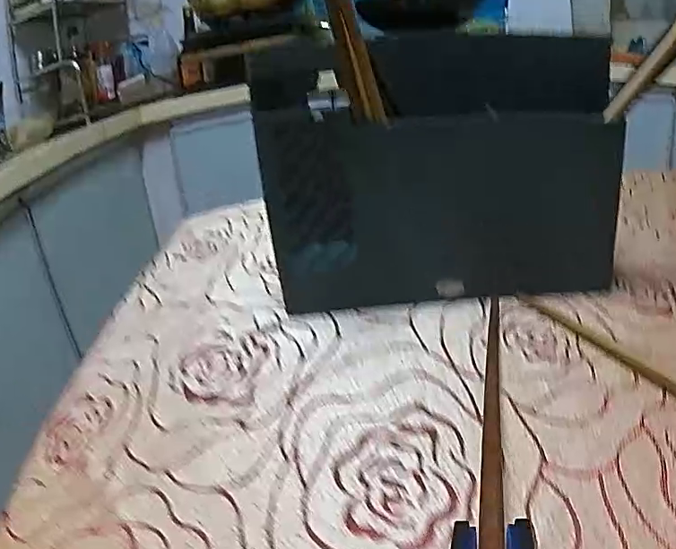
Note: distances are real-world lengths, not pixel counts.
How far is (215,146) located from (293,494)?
1076mm

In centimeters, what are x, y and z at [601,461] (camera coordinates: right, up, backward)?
(10.4, -7.3, -19.3)

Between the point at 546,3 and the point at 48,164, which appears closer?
the point at 48,164

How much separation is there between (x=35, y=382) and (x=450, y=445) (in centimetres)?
75.1

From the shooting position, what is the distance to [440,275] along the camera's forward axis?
1.075ft

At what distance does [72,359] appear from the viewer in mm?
870

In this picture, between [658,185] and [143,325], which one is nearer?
[143,325]

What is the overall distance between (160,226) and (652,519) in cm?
125.5

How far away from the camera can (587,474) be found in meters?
0.19

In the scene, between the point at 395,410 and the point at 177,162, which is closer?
the point at 395,410

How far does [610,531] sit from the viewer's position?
6.35 inches

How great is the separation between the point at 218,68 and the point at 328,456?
1341 millimetres

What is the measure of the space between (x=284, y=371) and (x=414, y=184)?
12.3 cm

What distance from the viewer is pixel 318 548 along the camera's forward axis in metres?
0.18

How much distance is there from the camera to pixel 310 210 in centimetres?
31.9

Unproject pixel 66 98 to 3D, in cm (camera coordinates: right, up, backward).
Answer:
(-70.6, 47.6, -124.3)

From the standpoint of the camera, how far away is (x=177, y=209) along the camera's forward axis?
1.25 metres

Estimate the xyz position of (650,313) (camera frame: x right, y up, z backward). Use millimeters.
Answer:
(184, -17, -291)

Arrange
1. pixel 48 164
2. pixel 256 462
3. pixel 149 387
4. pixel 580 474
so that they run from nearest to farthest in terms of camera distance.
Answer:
pixel 580 474
pixel 256 462
pixel 149 387
pixel 48 164

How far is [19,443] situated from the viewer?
2.248ft

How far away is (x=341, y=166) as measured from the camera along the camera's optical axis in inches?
12.01

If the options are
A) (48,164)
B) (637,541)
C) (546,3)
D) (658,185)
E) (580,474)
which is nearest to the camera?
(637,541)

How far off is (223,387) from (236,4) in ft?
3.92
